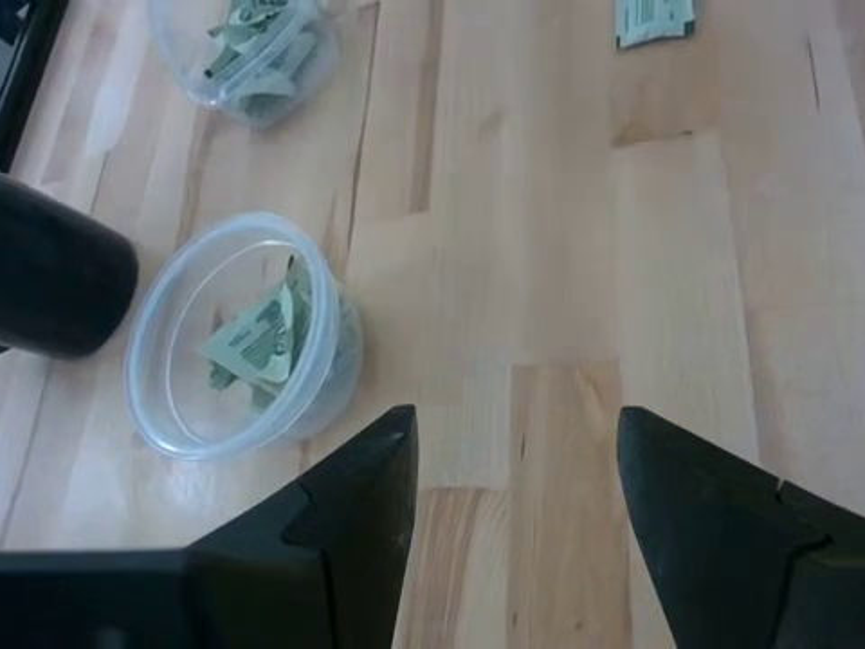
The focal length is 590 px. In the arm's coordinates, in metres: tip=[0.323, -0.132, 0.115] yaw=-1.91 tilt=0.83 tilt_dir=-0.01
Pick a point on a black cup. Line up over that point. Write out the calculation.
Black cup: pixel (11, 273)
Spot straight below the gripper: (604, 507)
Gap right in the picture ≈ -0.278 m
Gap up in the picture ≈ 0.123 m
Picture right, in the arm's axes = (cos(yaw), sin(yaw)) = (cos(-1.91), sin(-1.91)) = (-0.333, -0.943)
Picture up, in the arm's axes = (-sin(yaw), cos(yaw)) = (0.943, -0.333)
Move = gap right × picture right + gap up × picture up = -0.278 × (-0.333, -0.943) + 0.123 × (0.943, -0.333) = (0.209, 0.221) m
Goal = tip + move = (0.323, -0.132) + (0.209, 0.221) = (0.532, 0.089) m
Distance to move = √(0.209² + 0.221²) = 0.304 m
Lined up before moving (within 0.02 m)? 0.304 ≥ 0.02, so no
